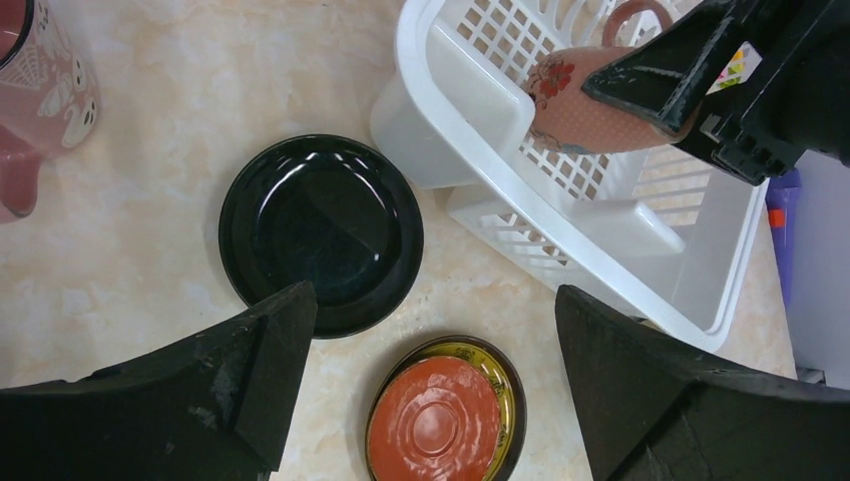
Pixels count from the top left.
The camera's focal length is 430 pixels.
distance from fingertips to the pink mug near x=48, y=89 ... 21 centimeters
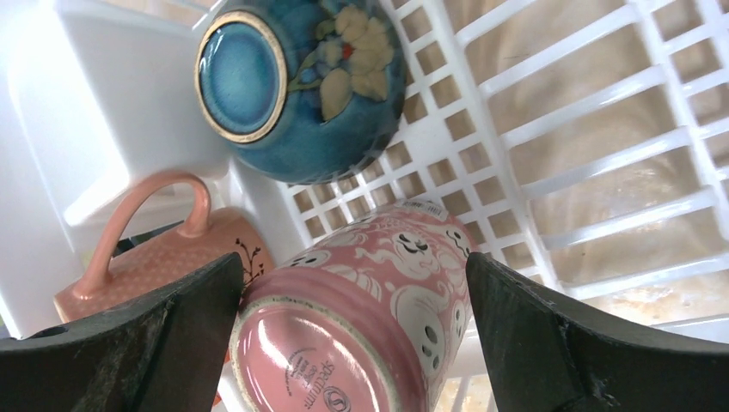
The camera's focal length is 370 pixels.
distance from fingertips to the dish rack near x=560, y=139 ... 12 centimeters
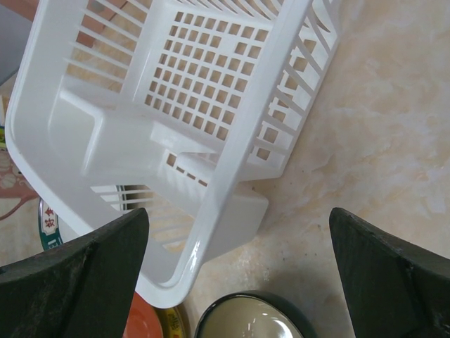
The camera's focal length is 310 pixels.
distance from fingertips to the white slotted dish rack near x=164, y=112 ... 31 centimeters
